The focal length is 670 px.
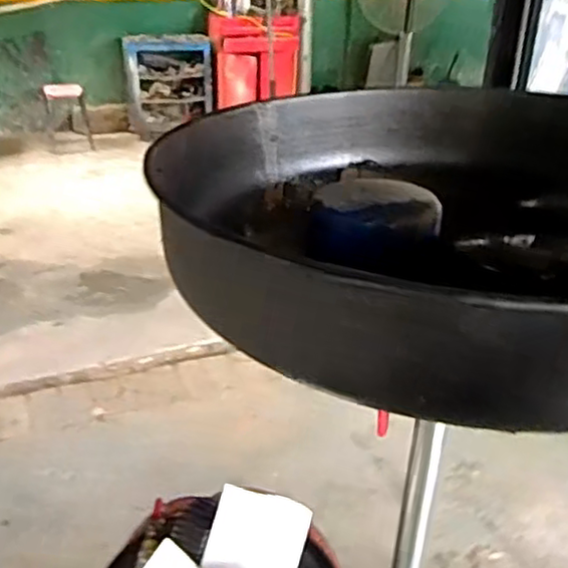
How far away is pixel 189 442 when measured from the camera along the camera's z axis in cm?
242.3

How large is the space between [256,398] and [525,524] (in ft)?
3.34

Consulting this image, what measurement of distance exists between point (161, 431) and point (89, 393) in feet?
1.44

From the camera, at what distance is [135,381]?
2.79m

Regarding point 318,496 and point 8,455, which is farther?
point 8,455

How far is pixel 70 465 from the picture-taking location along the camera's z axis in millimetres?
2389

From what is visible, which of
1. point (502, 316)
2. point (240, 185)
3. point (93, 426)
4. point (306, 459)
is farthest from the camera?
point (93, 426)

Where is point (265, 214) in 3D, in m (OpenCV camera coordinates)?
(-0.015, -0.055, 0.540)

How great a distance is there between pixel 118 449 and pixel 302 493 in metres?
0.70

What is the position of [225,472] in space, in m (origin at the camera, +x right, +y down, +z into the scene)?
(-0.209, 0.668, 2.347)

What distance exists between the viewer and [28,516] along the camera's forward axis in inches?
84.52

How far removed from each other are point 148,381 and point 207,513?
224.8cm

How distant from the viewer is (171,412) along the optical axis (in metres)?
2.55

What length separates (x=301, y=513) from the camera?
569 mm

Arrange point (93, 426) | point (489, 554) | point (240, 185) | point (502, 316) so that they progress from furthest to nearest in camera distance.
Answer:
point (93, 426), point (489, 554), point (240, 185), point (502, 316)

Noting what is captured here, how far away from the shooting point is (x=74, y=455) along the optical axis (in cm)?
244.0

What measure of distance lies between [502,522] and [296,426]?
76.0 centimetres

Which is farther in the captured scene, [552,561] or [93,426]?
[93,426]

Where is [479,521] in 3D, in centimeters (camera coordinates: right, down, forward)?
(65.3, 79.6, 222.7)

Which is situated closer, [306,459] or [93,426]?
[306,459]

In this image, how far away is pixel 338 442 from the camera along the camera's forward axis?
7.482 ft

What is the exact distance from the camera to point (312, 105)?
57.0cm

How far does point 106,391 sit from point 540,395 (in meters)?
2.64
